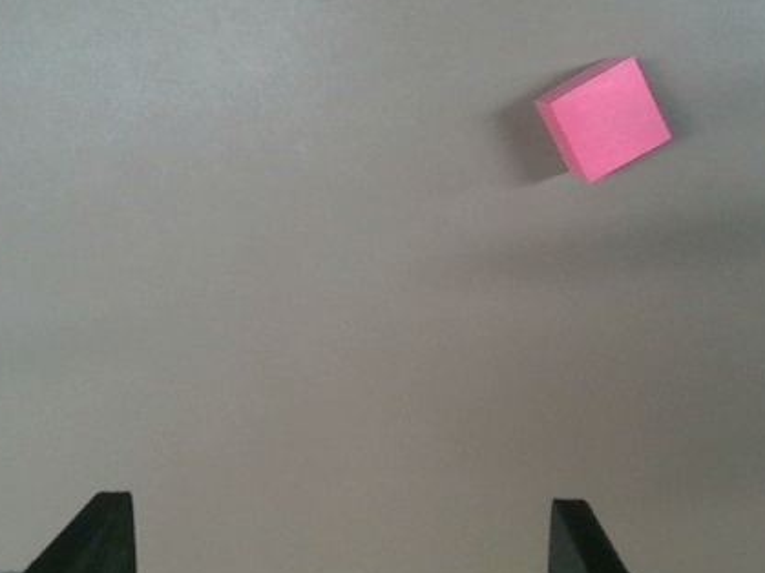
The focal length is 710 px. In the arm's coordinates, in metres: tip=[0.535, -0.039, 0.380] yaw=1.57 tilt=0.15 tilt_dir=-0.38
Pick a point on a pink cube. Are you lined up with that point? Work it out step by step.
Pink cube: pixel (603, 115)
Where the gripper would land: (401, 236)
Offset right in the image ≈ 0.133 m
Offset up in the image ≈ 0.088 m
Image right, in the arm's axes = (cos(yaw), sin(yaw)) = (cos(1.57), sin(1.57)) = (0.001, 1.000)
Image up, in the arm's axes = (-sin(yaw), cos(yaw)) = (-1.000, 0.001)
Move = offset right · image right + offset up · image up = 0.133 · (0.001, 1.000) + 0.088 · (-1.000, 0.001) = (-0.088, 0.133) m
Target = tip + move = (0.535, -0.039) + (-0.088, 0.133) = (0.447, 0.094) m
Distance to move = √((-0.088)² + 0.133²) = 0.159 m
Lined up (within 0.02 m)? 0.159 ≥ 0.02, so no
